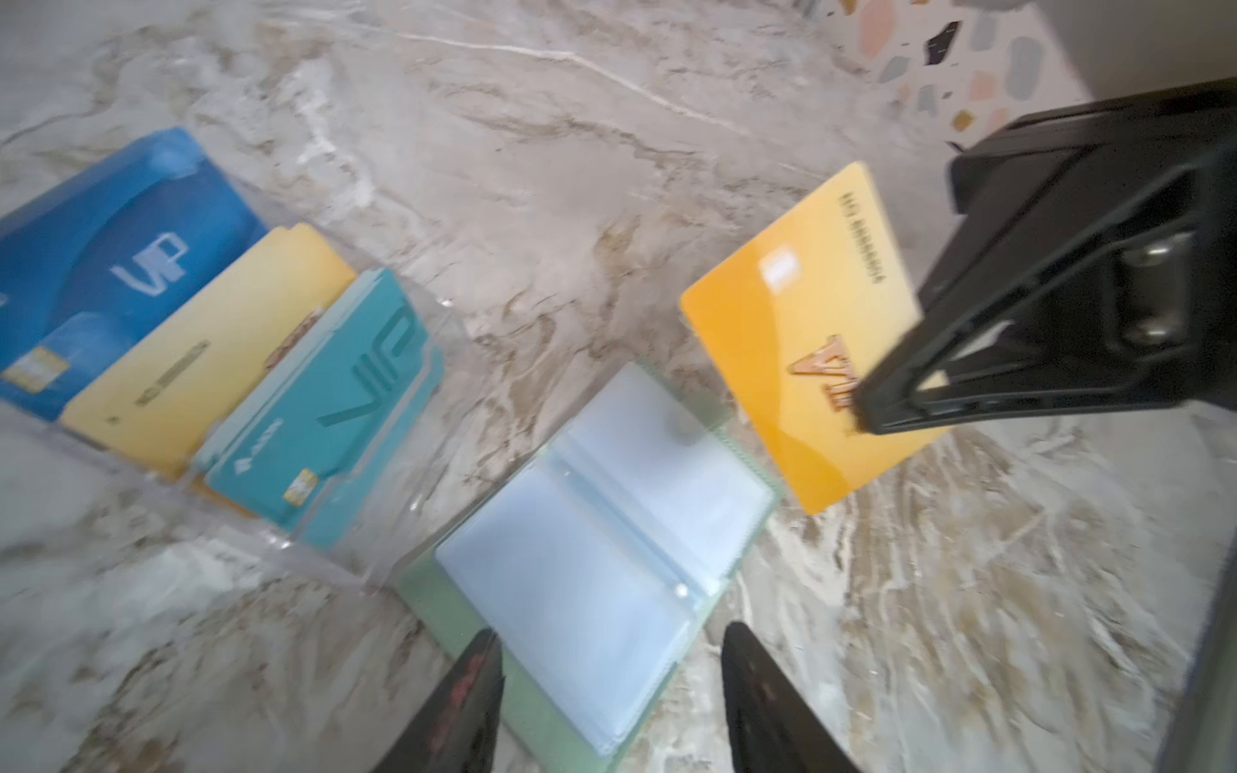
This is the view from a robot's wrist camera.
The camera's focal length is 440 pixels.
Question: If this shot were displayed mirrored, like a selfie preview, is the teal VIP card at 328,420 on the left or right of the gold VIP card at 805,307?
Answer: right

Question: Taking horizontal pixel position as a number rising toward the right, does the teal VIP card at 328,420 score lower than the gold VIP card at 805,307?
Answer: yes

